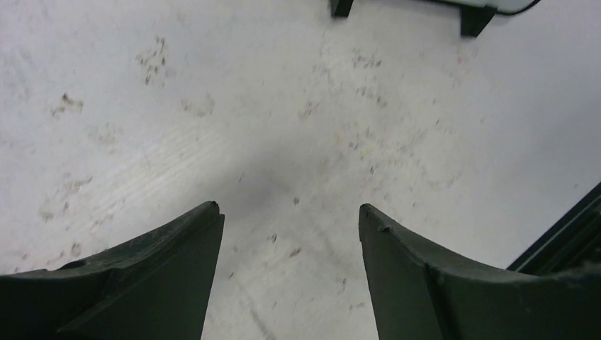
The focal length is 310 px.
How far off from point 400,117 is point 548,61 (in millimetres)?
204

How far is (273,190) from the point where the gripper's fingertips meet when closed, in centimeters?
11.3

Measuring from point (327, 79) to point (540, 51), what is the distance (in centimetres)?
25.9

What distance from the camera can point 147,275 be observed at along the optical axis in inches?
3.13

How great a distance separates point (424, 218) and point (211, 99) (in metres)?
0.23

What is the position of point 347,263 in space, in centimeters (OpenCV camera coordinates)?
(4.5, 8.2, 27.9)

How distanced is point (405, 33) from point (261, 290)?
0.891 ft

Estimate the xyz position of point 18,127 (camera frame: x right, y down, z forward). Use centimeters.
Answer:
(-19.8, -3.2, 21.3)

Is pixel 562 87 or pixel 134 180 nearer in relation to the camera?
pixel 134 180

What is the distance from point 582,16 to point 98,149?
1.716ft

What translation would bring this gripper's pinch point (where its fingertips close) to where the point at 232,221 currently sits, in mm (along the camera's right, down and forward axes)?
(-49, 22, 103)

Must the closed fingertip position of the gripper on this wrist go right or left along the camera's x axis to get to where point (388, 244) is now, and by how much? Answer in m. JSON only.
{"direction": "right", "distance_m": 0.034}

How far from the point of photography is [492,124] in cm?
32.1

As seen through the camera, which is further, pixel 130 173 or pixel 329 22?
pixel 329 22

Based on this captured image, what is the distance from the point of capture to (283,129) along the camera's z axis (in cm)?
26.3

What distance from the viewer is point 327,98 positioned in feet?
0.90

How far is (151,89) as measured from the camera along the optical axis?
0.23 metres

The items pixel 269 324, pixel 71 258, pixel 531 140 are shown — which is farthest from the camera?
pixel 531 140

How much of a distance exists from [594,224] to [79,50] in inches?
21.56

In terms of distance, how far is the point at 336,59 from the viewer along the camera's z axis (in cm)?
27.5

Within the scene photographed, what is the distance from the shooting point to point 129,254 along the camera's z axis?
0.08 metres

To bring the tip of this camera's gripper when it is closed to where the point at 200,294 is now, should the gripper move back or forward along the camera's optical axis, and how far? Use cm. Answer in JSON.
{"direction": "back", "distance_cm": 2.7}

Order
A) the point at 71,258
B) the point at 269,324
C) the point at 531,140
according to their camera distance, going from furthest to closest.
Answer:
the point at 531,140, the point at 269,324, the point at 71,258

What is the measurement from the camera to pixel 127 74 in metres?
0.23

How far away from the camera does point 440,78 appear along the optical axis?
30.4cm

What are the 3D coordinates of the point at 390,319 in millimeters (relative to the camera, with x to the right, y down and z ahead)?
(29, 47, 97)

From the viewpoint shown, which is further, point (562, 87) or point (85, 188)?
point (562, 87)
